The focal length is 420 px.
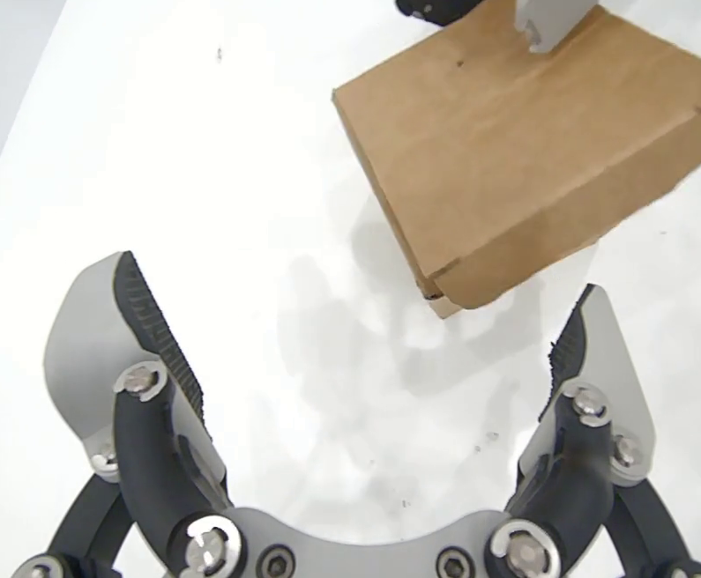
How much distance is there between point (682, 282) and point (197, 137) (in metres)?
0.260

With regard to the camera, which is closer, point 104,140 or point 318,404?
point 318,404

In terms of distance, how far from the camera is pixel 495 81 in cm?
11.4

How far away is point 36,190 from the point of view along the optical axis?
10.68 inches

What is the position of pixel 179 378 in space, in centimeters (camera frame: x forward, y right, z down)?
(9.3, -3.7, 1.9)

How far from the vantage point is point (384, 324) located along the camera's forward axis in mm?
206

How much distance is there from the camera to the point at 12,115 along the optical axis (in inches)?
48.28

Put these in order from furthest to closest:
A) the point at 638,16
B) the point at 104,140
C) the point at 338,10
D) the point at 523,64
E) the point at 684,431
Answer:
the point at 104,140 > the point at 338,10 > the point at 638,16 > the point at 684,431 > the point at 523,64

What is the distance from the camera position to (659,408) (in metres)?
0.173

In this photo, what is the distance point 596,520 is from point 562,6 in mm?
113

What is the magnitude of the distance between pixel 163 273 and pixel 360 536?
17.0 centimetres

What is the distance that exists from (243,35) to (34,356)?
231 mm

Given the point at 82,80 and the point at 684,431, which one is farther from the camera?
the point at 82,80

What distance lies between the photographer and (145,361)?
7.9 centimetres

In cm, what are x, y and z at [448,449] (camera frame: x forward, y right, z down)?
(19.2, 4.4, 7.3)

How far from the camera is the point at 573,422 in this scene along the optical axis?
3.03 inches

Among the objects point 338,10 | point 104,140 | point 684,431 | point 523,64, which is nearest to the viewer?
point 523,64

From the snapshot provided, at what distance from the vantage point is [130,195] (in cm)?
25.3

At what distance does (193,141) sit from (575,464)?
0.249 meters

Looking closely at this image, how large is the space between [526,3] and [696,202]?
14.1 cm

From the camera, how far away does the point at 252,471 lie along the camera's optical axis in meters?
0.213

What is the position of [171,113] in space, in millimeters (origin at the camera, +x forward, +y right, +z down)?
(254, -109, -107)
